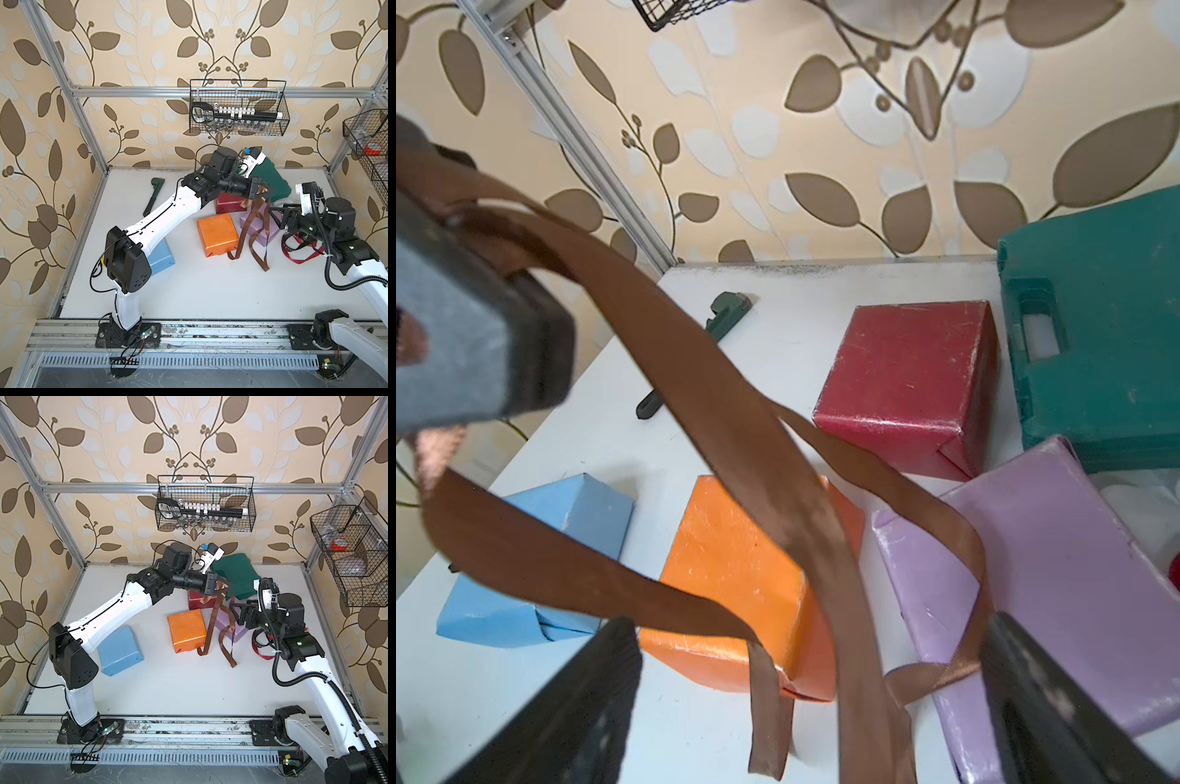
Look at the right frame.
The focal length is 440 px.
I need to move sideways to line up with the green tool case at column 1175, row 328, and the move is 26.9 cm right.
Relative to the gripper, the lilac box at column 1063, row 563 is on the right.
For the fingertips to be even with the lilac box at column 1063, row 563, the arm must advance 11.9 cm.
